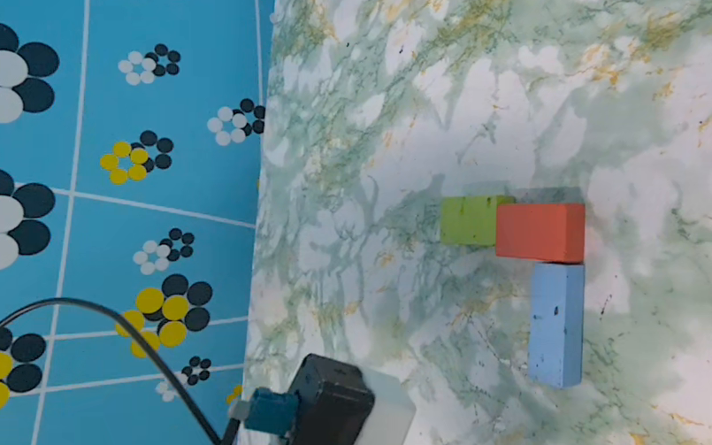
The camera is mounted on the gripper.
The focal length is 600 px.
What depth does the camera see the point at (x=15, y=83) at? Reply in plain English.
Seen from the camera, the point at (x=15, y=83) lies at a depth of 73.0 cm.

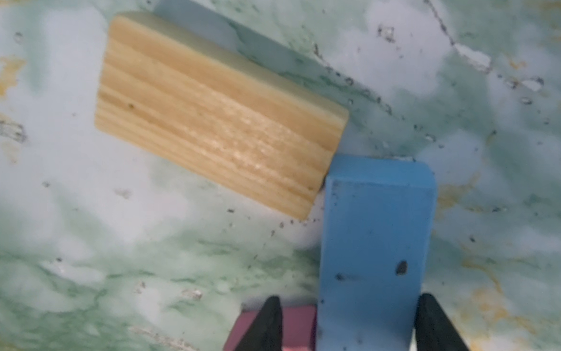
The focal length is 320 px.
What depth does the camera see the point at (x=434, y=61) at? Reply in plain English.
Seen from the camera, the point at (x=434, y=61) lies at a depth of 7.7 cm.

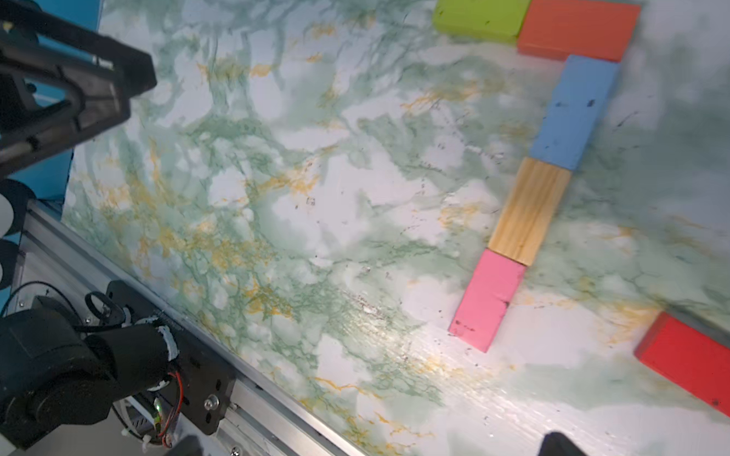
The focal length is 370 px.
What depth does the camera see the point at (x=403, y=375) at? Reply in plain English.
Seen from the camera, the point at (x=403, y=375) lies at a depth of 27.8 cm.

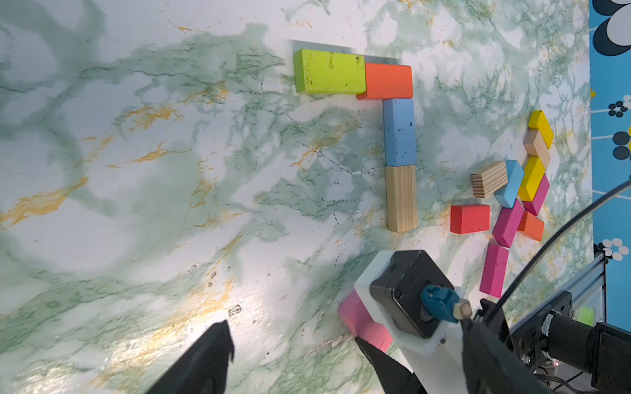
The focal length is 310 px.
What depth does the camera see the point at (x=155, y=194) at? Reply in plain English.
Seen from the camera, the point at (x=155, y=194) lies at a depth of 20.0 cm.

